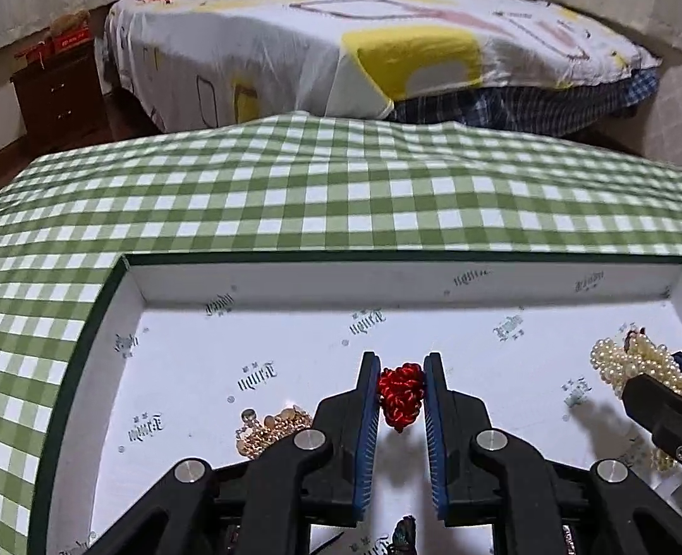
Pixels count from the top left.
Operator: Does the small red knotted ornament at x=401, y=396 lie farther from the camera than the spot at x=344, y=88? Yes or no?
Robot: no
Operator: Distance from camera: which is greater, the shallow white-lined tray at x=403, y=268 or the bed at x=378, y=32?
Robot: the bed
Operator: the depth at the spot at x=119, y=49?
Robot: 128.1 centimeters
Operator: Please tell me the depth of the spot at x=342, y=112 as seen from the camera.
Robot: 38.7 centimeters
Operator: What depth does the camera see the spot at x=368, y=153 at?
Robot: 31.8 centimeters
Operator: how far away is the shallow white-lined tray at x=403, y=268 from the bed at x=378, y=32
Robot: 33.5 centimeters
